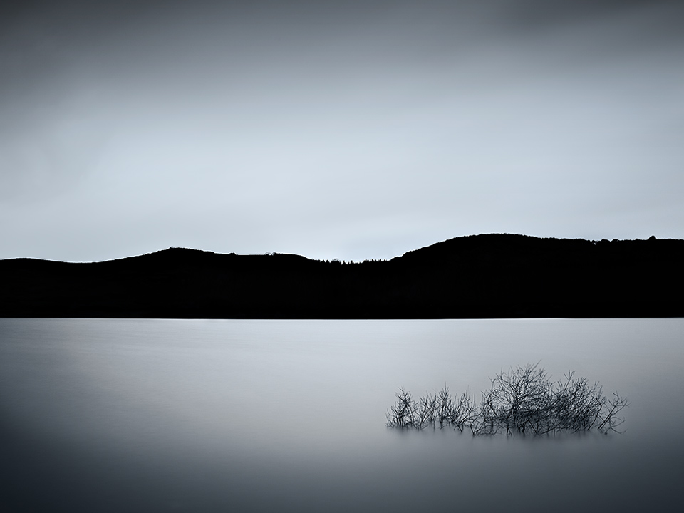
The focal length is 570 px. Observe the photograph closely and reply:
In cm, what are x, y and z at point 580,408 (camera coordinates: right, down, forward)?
(504, 322, 1206)

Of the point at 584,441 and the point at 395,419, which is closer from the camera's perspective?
the point at 584,441

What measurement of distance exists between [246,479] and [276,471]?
0.69 meters

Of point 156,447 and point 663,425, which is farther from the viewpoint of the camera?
point 663,425

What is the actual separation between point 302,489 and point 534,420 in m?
5.69

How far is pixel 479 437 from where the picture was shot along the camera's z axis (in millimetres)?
11367

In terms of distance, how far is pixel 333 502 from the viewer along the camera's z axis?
7.63m

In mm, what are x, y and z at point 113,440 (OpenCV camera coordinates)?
(-4592, 3704, 11461)

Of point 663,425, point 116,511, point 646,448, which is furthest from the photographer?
point 663,425

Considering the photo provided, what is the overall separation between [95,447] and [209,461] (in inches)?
105

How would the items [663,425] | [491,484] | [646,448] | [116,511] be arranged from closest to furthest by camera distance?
[116,511] → [491,484] → [646,448] → [663,425]

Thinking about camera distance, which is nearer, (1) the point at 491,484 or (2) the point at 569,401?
(1) the point at 491,484

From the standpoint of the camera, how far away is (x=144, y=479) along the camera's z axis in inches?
335

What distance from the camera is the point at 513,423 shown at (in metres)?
11.8

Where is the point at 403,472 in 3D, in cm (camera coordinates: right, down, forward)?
(98, 343, 904)

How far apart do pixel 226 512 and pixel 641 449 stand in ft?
25.8

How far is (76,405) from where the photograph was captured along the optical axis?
16.0m

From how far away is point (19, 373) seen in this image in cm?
2380

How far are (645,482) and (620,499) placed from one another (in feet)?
3.59

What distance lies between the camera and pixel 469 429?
12070 millimetres

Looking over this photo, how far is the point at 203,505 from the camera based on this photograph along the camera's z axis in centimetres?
731

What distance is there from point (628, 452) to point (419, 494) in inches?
185

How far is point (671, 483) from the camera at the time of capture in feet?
27.6
